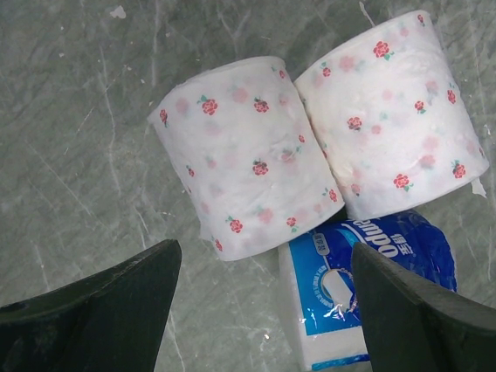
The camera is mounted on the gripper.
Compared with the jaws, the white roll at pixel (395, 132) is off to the right.
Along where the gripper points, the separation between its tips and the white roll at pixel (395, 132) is 9.5cm.
